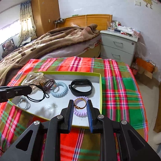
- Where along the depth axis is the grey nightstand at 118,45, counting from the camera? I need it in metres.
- 0.655 m.
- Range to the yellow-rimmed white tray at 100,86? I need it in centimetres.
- 19.3 cm.
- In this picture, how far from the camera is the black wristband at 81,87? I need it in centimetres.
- 22.8 cm.
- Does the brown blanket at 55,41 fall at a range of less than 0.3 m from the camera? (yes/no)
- No.
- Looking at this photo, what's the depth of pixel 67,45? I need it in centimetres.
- 57.0 cm.
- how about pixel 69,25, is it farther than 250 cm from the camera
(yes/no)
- No.
